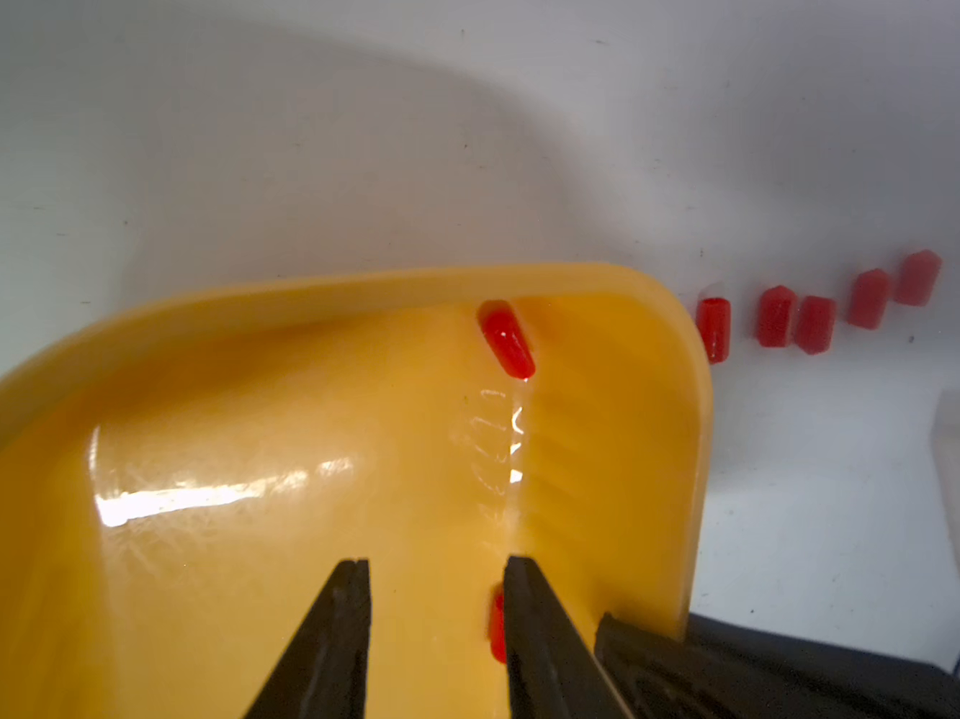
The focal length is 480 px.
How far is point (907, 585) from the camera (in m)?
0.28
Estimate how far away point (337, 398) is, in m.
0.15
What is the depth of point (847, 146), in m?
0.20
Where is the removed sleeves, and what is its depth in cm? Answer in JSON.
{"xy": [814, 322], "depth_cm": 20.7}
